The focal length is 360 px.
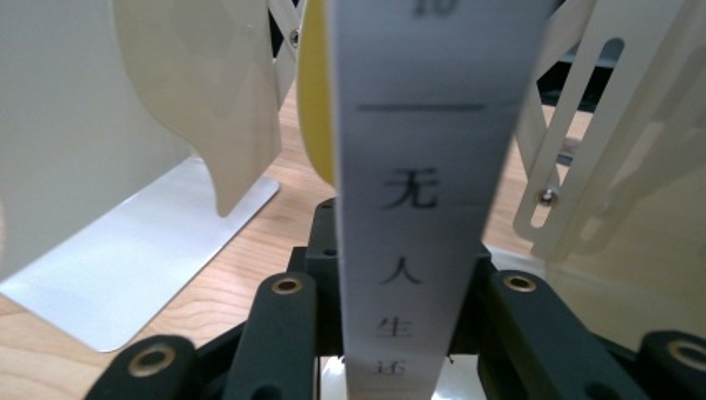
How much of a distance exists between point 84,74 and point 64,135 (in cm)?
3.5

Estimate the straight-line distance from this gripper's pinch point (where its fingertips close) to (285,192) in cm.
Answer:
14.5

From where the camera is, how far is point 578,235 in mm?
182

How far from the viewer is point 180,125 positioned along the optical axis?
6.58 inches

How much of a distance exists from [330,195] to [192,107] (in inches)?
4.07

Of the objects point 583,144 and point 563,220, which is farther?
point 563,220

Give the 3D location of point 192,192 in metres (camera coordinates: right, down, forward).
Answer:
(-0.108, -0.005, 0.244)

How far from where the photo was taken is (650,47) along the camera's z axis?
128 millimetres

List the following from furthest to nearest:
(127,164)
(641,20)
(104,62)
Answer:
(127,164), (104,62), (641,20)

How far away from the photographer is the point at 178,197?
0.24m

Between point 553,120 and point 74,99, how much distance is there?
0.24 m

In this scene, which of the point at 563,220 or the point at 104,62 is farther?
the point at 104,62

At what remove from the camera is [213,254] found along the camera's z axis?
0.20 m

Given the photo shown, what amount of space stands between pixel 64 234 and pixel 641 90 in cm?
29.1

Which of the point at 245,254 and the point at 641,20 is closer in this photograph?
the point at 641,20

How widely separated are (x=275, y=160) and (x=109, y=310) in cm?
14.4

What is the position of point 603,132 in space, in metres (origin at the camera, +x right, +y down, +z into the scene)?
(0.105, -0.028, 0.151)

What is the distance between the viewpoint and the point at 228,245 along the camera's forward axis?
0.21m

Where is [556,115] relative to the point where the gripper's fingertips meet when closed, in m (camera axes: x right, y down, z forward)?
(0.080, -0.043, 0.043)

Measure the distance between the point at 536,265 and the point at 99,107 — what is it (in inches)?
10.29

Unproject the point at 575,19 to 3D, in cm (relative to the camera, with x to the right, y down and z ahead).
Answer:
(8.4, -6.8, 13.6)

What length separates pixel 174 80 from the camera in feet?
0.52

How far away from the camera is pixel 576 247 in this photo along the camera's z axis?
0.608 feet

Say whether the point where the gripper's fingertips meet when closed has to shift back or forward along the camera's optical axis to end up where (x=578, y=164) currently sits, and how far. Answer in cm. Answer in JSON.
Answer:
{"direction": "forward", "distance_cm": 5.0}

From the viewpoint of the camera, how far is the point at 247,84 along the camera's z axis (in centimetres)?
20.0

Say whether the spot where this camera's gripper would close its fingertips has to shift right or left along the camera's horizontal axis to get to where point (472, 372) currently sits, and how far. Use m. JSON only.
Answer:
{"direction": "right", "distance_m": 0.042}

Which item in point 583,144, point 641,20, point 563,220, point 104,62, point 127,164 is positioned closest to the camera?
point 641,20
